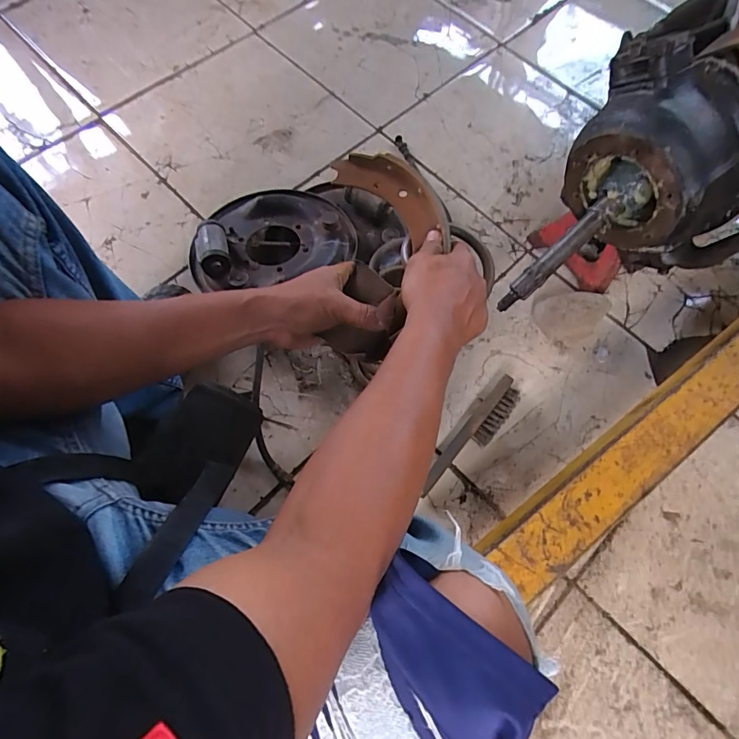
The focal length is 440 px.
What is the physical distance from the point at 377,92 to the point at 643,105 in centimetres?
62.3

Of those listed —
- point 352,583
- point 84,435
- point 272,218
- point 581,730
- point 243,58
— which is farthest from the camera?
point 243,58

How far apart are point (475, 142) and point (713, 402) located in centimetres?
65.5

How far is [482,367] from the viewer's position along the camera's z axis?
763mm

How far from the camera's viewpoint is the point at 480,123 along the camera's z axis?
0.934m

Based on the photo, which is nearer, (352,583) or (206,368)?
(352,583)

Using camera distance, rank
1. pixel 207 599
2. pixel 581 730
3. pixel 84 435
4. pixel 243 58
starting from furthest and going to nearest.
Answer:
pixel 243 58 > pixel 581 730 > pixel 84 435 > pixel 207 599

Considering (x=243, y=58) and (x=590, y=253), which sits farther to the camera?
(x=243, y=58)

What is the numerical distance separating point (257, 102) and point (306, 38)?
225 mm

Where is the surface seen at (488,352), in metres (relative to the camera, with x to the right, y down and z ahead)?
(0.208, -0.029, 0.776)

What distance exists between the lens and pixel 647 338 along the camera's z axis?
798mm

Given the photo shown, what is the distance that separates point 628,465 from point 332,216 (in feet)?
1.875

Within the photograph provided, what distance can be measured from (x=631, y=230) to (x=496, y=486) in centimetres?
40.5

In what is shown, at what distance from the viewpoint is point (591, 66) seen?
0.950m

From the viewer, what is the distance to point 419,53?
96.3cm

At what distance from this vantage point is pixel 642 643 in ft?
2.078

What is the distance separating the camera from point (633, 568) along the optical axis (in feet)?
2.187

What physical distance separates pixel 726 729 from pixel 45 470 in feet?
2.873

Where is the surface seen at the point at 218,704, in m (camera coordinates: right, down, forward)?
(-0.052, 0.116, 0.154)

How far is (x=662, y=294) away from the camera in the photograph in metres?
0.829

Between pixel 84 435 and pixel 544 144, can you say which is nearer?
pixel 84 435

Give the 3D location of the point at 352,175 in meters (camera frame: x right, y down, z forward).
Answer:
(-0.019, -0.218, 0.499)

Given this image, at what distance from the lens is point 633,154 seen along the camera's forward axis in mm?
462
